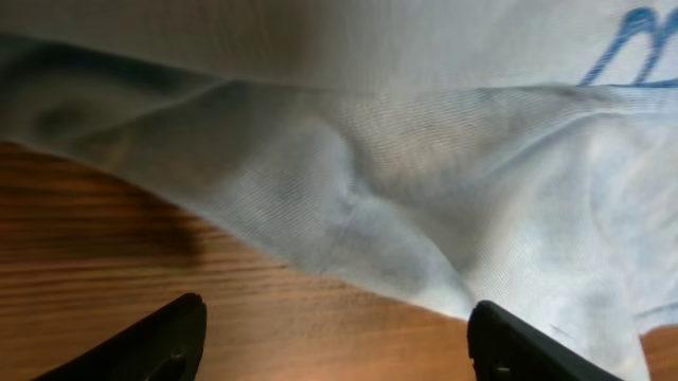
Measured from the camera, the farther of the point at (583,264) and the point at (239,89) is the point at (583,264).
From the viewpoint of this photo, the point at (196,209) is 97 mm away.
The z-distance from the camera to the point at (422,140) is 101 mm.
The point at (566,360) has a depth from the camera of 62 mm.
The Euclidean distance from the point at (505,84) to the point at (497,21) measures 17 mm.
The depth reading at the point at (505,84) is 98 mm.
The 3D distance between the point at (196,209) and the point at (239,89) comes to 36 mm.
